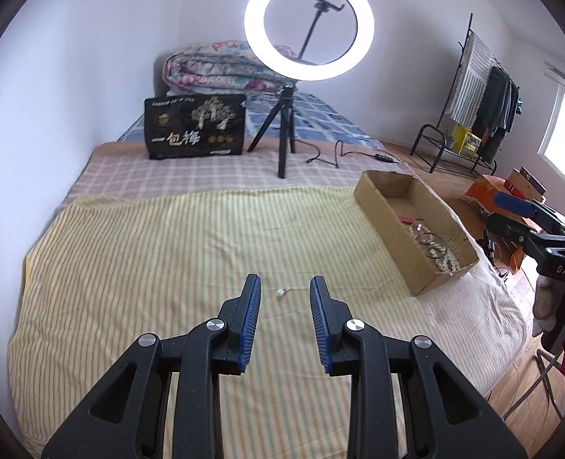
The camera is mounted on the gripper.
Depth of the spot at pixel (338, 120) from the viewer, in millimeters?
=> 1018 millimeters or so.
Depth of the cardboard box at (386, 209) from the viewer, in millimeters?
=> 353 millimeters or so.
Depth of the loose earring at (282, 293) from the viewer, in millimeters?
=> 276 millimeters or so.
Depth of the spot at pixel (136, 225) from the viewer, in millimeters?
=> 302 millimeters or so.
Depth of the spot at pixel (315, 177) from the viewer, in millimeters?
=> 493 millimeters or so.
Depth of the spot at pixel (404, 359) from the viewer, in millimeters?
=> 62 millimeters or so.
